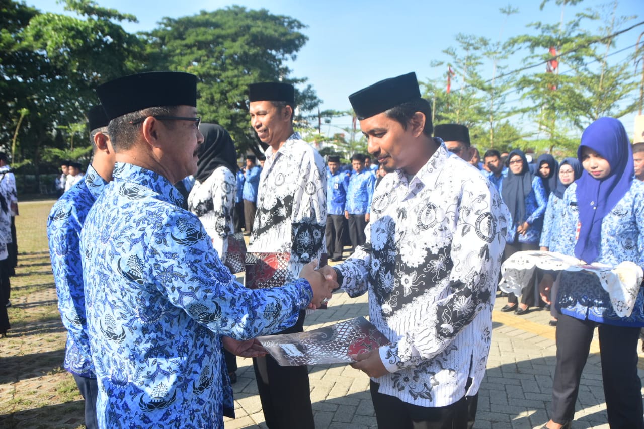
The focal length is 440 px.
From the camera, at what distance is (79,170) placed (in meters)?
12.1

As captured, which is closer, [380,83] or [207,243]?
[207,243]

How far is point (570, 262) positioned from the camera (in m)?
2.63

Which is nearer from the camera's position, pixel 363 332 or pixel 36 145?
pixel 363 332

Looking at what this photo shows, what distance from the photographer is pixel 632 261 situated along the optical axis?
2.70 meters

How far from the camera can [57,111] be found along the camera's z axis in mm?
25719

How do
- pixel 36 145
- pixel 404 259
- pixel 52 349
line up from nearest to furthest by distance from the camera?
pixel 404 259 → pixel 52 349 → pixel 36 145

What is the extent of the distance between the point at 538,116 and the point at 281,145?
781 inches

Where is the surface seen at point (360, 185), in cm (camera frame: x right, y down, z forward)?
(91, -68, 1012)

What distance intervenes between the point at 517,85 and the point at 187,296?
2250 centimetres

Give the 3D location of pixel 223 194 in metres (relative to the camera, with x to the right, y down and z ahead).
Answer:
(-0.79, -0.16, 3.49)

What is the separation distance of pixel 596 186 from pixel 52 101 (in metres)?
28.8

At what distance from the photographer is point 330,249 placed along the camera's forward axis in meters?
10.6

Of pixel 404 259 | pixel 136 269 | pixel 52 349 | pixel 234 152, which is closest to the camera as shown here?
pixel 136 269

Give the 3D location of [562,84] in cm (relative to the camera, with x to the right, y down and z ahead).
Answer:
(1030, -557, 1862)

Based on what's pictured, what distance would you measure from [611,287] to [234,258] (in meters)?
2.59

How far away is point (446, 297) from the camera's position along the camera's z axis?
1700 millimetres

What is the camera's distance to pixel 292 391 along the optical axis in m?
2.76

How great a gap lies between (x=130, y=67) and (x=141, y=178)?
99.1ft

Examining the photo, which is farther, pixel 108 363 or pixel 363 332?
pixel 363 332

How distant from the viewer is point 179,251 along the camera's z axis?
1.30m

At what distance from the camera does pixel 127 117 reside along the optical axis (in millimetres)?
1477

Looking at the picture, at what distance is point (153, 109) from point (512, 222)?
6136mm
